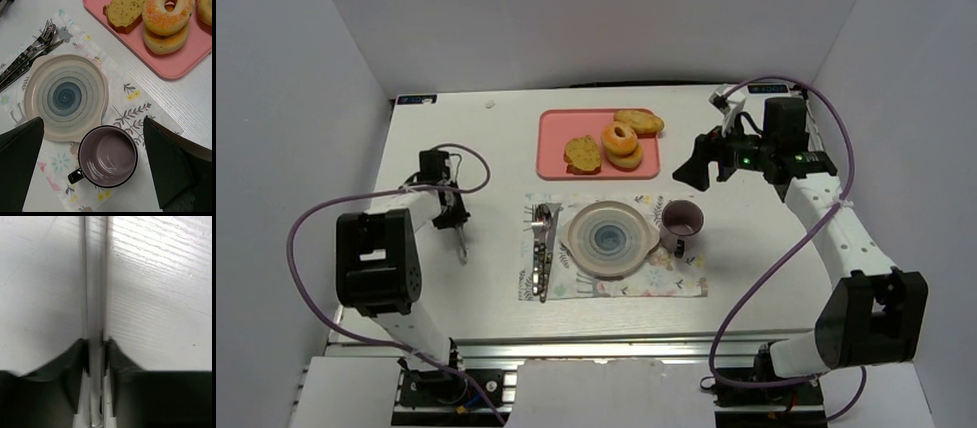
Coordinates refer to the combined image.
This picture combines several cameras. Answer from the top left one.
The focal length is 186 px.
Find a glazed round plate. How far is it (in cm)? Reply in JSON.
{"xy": [30, 91], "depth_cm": 41.2}
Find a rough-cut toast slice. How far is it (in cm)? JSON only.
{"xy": [127, 6], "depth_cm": 38.6}
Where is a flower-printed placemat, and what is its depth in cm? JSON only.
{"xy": [138, 113], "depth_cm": 35.5}
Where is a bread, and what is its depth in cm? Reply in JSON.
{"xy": [168, 6], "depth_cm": 33.4}
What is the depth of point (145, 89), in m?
0.363
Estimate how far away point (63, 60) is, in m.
0.411
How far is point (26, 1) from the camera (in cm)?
49.9
